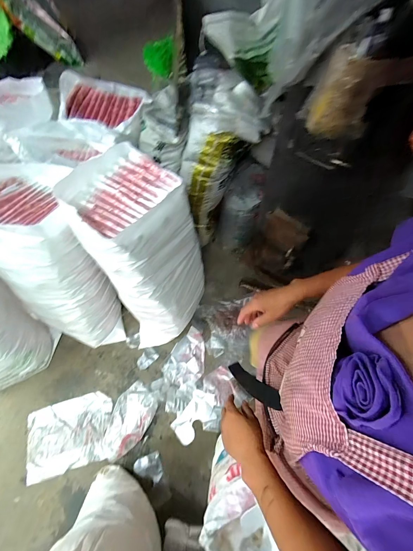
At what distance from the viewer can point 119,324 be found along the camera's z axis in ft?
4.189

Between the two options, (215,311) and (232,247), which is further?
(232,247)

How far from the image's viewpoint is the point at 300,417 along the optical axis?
9.77 inches

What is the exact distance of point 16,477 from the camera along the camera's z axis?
1.023m

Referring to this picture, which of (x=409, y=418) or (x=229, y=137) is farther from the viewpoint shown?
(x=229, y=137)

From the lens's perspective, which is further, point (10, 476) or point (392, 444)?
point (10, 476)

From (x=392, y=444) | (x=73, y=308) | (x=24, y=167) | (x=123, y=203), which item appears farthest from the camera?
(x=73, y=308)

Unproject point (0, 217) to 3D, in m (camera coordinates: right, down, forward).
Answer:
(-0.646, -0.182, 0.757)

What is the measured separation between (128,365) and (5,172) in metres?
0.948

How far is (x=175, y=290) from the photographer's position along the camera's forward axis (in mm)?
986

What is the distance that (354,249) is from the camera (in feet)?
3.824

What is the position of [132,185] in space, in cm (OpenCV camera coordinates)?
(-24.0, -29.1, 77.9)

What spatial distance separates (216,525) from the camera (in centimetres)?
57.1

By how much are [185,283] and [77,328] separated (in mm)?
561

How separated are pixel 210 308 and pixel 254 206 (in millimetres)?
584

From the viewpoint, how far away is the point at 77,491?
979 millimetres

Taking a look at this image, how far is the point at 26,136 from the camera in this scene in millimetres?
928

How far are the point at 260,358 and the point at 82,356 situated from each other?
92.5 cm

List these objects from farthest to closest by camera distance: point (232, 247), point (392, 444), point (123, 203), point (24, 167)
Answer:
point (232, 247) > point (24, 167) > point (123, 203) > point (392, 444)

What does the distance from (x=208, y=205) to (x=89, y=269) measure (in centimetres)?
64.5

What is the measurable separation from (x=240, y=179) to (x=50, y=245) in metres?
0.901

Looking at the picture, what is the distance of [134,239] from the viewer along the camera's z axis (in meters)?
0.653

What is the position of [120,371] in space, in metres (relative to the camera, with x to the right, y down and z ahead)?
(-0.432, 0.482, 1.210)
